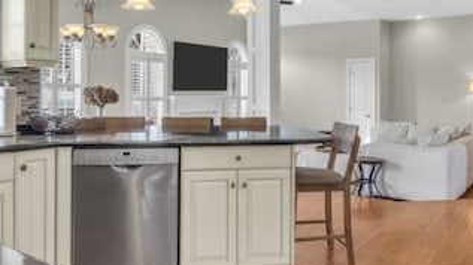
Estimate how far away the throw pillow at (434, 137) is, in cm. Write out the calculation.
Edge pixels: (418, 140), (450, 138)
Actual size ≈ 37.3 cm
Size in the image = sqrt((450 - 418)^2 + (140 - 138)^2) = 32 px
Focal length ≈ 470 px
Depth = focal length * actual size / size in the image = 470 * 37.3 / 32 = 547.8 cm
